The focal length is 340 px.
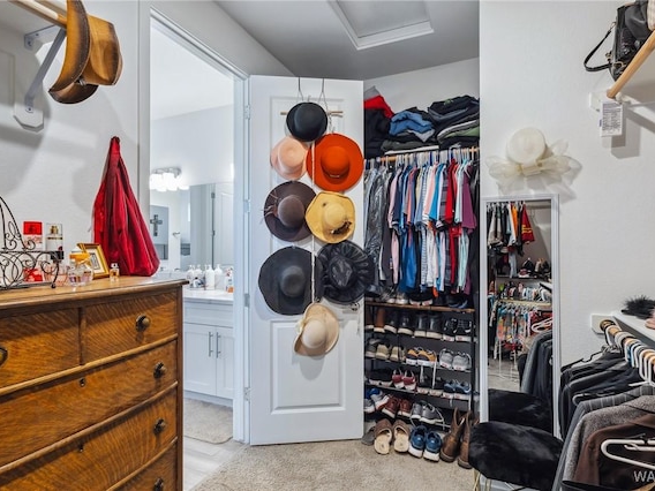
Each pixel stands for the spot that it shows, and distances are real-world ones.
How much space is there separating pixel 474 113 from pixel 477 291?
1.23 metres

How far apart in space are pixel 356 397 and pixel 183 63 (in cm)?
280

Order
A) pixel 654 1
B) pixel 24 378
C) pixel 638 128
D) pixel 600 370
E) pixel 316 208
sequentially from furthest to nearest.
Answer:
pixel 316 208 > pixel 638 128 > pixel 600 370 > pixel 654 1 > pixel 24 378

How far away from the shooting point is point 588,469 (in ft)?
2.85

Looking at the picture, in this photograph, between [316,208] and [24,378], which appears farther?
[316,208]

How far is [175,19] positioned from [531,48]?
1.84m

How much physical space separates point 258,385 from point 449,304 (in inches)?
55.3

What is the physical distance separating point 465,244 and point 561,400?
3.60ft

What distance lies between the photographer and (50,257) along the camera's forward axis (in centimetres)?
110

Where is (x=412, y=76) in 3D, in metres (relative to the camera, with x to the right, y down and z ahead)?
(0.73, -1.46, 2.95)

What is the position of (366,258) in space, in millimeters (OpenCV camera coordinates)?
(266, 91, 2346)

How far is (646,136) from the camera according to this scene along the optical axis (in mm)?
1548

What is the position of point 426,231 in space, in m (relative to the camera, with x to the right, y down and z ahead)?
(0.68, -0.10, 2.34)

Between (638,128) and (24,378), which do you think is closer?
(24,378)

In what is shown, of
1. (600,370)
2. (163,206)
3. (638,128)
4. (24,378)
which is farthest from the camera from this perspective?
(163,206)

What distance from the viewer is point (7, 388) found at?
71 centimetres

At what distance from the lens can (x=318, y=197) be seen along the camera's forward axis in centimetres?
226

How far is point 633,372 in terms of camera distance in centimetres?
116

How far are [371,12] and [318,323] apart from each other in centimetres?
206

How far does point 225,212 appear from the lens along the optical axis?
3.57 metres

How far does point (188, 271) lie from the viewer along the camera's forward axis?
3622mm

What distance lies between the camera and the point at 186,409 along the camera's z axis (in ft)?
9.36

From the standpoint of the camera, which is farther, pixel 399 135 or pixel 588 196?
pixel 399 135
